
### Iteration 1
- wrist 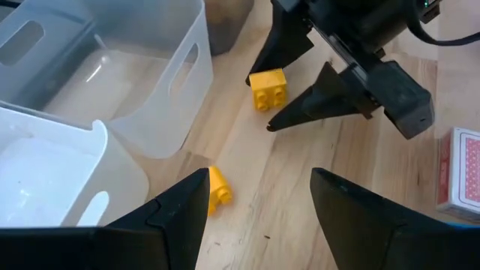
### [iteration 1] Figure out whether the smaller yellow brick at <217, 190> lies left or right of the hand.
left


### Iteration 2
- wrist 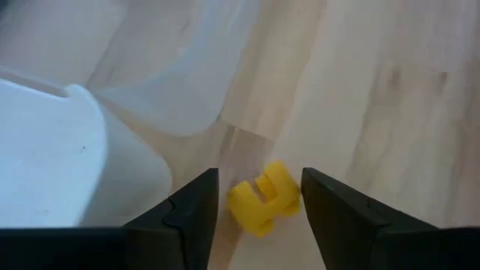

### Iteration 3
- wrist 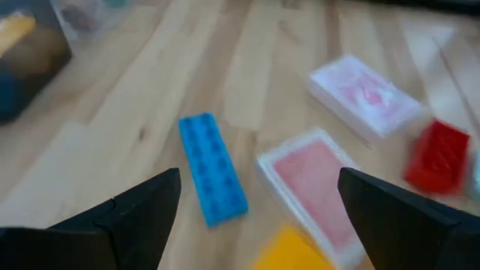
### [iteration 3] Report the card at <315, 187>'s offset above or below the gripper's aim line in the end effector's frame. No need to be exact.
down by 43 millimeters

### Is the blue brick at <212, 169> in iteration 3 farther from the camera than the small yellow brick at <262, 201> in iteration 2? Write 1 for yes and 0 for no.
1

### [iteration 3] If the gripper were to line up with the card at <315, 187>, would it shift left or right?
right

